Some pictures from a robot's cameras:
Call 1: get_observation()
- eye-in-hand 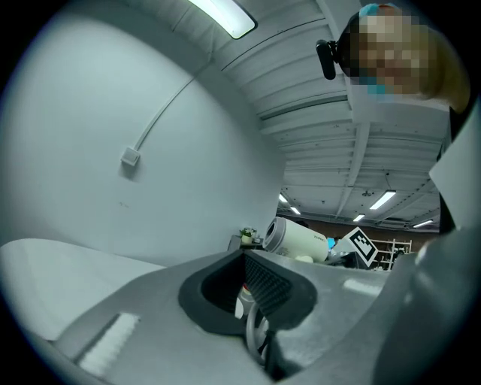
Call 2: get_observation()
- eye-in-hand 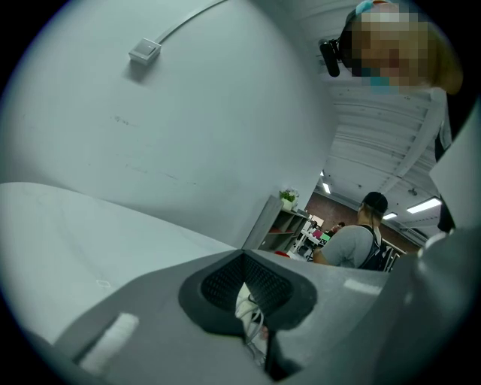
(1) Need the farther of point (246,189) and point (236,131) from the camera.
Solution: point (246,189)
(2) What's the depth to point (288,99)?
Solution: 57.5 cm
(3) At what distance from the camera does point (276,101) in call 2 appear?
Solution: 53.4 cm
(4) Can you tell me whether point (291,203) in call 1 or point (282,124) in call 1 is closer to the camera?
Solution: point (282,124) in call 1
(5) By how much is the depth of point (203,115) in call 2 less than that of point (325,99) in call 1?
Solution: 38.2 cm
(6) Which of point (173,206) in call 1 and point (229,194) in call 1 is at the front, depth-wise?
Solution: point (173,206) in call 1
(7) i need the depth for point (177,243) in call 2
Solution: 34.9 cm
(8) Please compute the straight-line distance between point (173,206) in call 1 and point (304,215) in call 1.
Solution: 441.0 cm
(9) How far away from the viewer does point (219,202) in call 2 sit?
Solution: 59.1 cm
